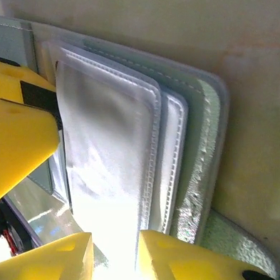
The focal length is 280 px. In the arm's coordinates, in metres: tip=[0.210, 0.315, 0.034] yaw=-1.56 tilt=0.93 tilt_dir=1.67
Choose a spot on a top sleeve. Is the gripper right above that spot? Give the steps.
Top sleeve: pixel (109, 142)
Spot straight below the gripper: (141, 227)
Gap right in the picture ~ -0.019 m
Gap up in the picture ~ 0.027 m
Picture right, in the arm's axes = (cos(yaw), sin(yaw)) = (cos(-1.56), sin(-1.56)) = (0.011, -1.000)
Picture up, in the arm's axes = (-sin(yaw), cos(yaw)) = (1.000, 0.011)
Move = gap right * picture right + gap up * picture up = -0.019 * (0.011, -1.000) + 0.027 * (1.000, 0.011) = (0.027, 0.019) m
Target = tip + move = (0.210, 0.315) + (0.027, 0.019) = (0.237, 0.334) m
Length of the move = sqrt(0.027**2 + 0.019**2) = 0.033 m
Lined up (within 0.02 m)? 0.033 >= 0.02, so no
